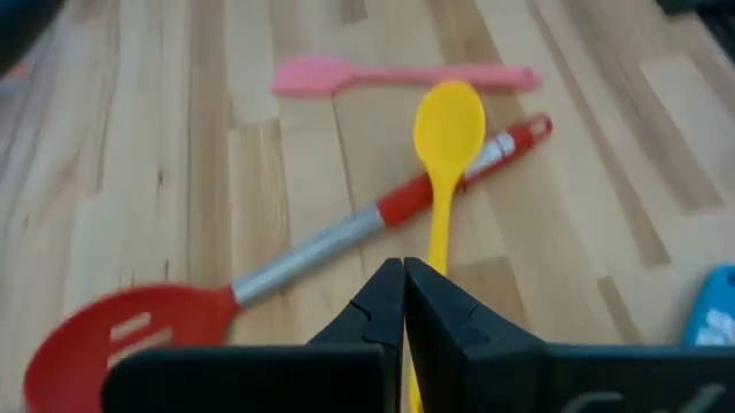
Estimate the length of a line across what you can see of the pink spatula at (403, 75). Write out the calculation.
Physical span ≈ 20.8 cm
Edge pixels: (276, 75), (539, 75)
Span in pixels = 539 - 276 = 263 px
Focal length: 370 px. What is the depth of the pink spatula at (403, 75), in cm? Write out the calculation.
Distance from the camera = focal length × physical span / span in pixels = 370 × 20.8 / 263 = 29.3 cm
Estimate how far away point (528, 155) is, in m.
0.251
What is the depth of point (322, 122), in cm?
29.0
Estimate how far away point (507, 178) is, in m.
0.248
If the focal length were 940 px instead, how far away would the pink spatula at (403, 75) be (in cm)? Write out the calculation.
Distance from the camera = focal length × physical span / span in pixels = 940 × 20.8 / 263 = 74.3 cm
